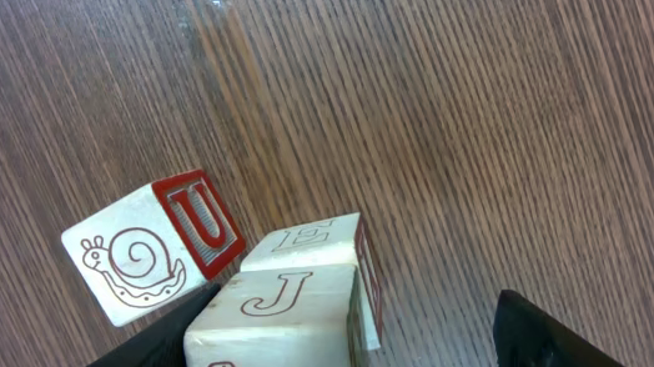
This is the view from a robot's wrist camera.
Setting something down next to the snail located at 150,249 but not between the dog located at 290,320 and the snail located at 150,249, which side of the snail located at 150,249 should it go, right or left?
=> left
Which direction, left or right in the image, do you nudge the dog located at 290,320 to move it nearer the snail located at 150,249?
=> left
